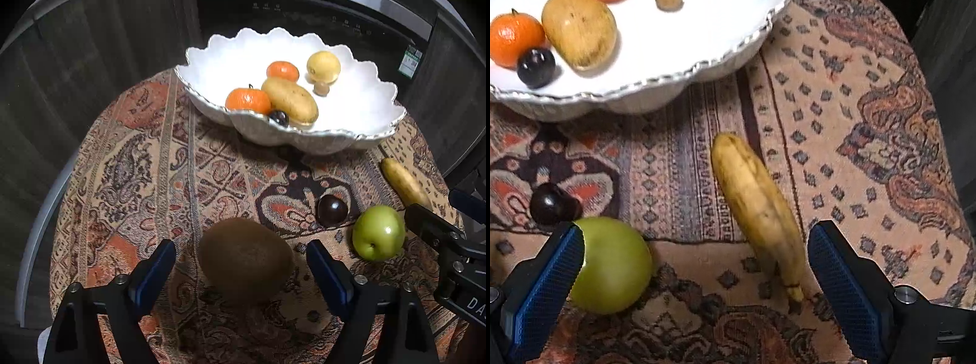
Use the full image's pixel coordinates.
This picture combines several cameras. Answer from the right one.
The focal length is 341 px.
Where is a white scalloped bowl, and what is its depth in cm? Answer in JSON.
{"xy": [733, 12], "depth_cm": 25.0}
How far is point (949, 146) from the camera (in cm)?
46.5
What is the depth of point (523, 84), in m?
0.218
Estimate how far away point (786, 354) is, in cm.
14.2
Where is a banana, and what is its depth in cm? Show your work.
Pixel: (760, 209)
Endpoints: (740, 231), (788, 204)
Size in pixels = √((788 - 740)² + (231 - 204)²) = 55 px
Real size ≈ 2.8 cm
Depth = focal length × real size / size in pixels = 341 × 2.8 / 55 = 17.4 cm
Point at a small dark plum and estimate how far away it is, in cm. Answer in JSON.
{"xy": [536, 66], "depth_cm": 21.0}
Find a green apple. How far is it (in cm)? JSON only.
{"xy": [609, 266], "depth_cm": 13.5}
